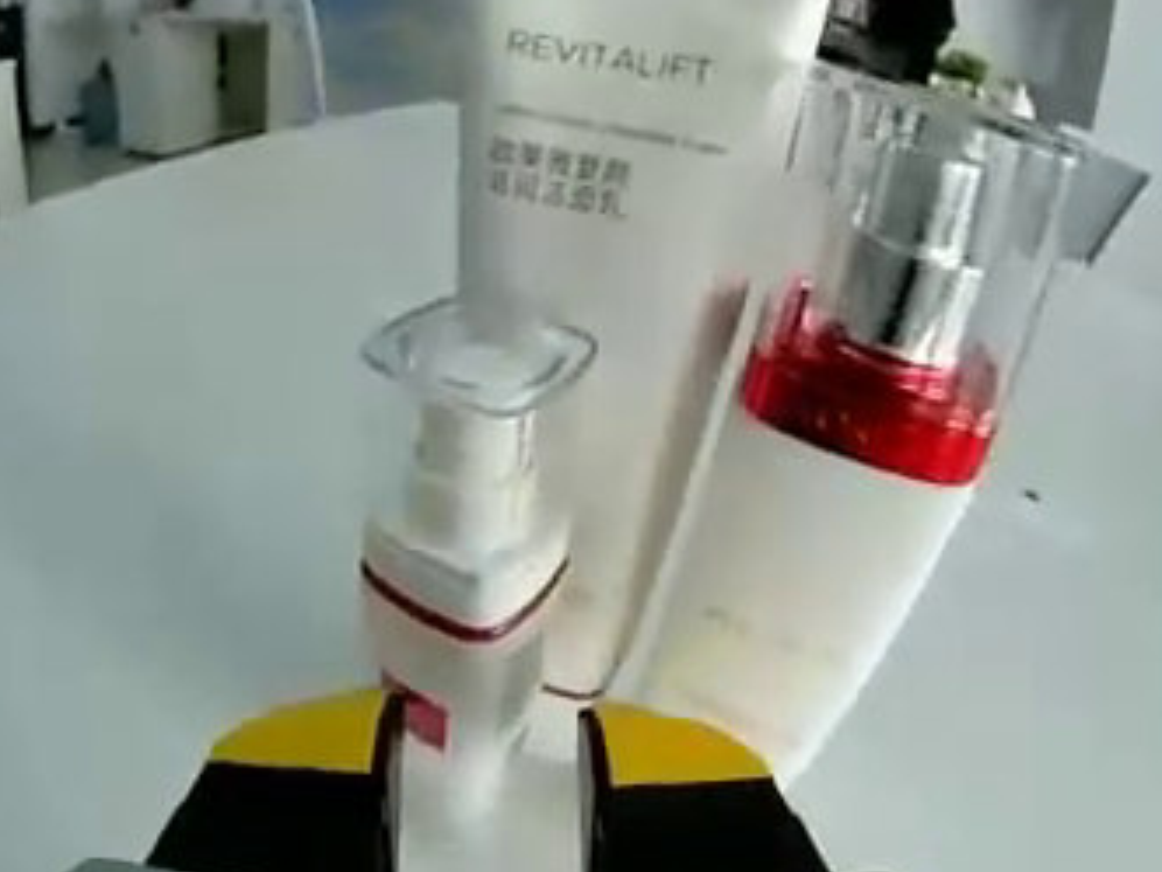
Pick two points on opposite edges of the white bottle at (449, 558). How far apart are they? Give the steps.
Physical size: about 3.2 cm
Endpoints: (367, 549), (565, 572)
Apparent size = sqrt((565 - 367)^2 + (572 - 549)^2) = 199 px
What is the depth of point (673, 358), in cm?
10.9
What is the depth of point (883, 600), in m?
0.092
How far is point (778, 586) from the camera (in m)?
0.099
